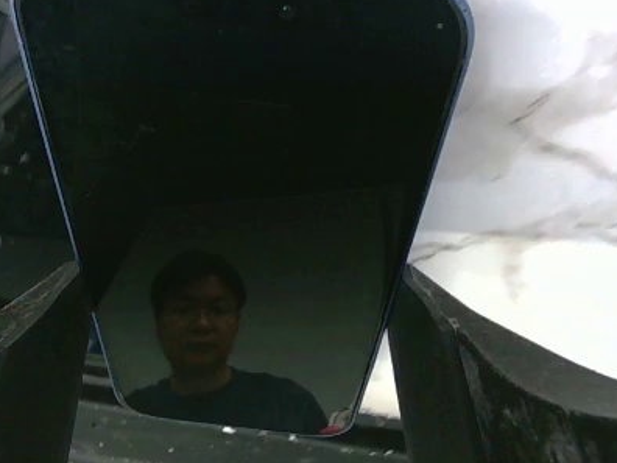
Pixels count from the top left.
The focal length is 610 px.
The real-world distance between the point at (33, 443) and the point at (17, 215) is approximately 92 millimetres.
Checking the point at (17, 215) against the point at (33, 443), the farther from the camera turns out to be the point at (17, 215).
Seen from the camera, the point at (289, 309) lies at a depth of 143 millimetres.
